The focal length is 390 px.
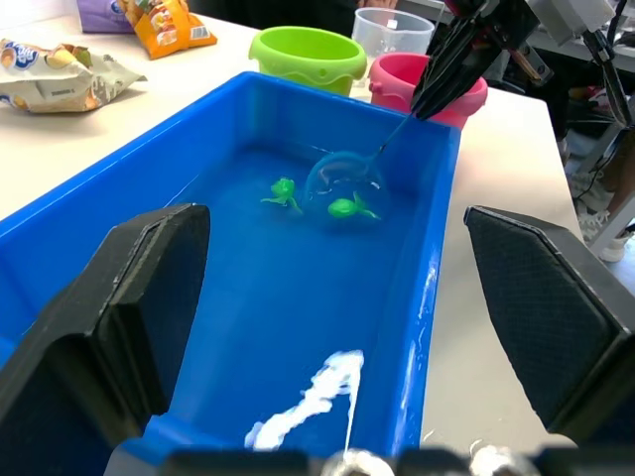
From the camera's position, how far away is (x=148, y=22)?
0.546 meters

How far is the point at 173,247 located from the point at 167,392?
0.026 metres

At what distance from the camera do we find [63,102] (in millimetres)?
379

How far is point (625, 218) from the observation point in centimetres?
118.4

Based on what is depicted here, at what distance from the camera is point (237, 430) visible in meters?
0.177

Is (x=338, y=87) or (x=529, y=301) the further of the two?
(x=338, y=87)

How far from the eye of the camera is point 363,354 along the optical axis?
21.2 centimetres

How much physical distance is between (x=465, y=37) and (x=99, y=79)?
1.220 feet

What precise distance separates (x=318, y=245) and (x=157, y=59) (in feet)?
1.463

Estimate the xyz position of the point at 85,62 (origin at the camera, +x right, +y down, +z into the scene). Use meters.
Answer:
(-0.235, -0.180, 0.393)

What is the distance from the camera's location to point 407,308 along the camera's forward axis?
0.171m

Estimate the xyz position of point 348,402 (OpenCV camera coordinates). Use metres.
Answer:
(0.017, 0.082, 0.192)

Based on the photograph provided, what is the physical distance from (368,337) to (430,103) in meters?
0.171

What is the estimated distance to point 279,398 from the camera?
0.625 ft

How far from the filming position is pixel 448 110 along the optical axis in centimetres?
31.8

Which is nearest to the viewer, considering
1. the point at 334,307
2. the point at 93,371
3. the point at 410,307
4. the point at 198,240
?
the point at 93,371

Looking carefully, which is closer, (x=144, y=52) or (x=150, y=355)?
(x=150, y=355)
